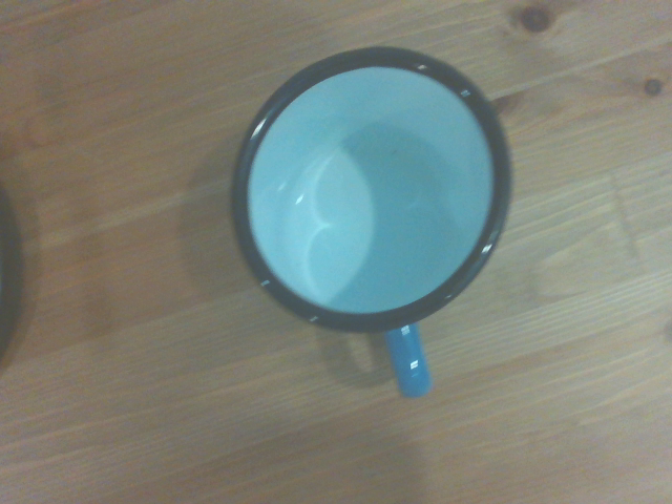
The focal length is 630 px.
1. The blue loop handle at [407, 361] is how far from the camera?
26.3 cm.
2. Tell me the distance from the viewpoint to point [246, 310].
28.9 cm.
3. What's the camera's distance to point [568, 397]?
27.6 cm.
4. Using depth, how far is the blue loop handle at [407, 361] from point [215, 316]?
9.0 cm.
5. How much is the distance from point [246, 310] to point [603, 361]?
15.8 cm.
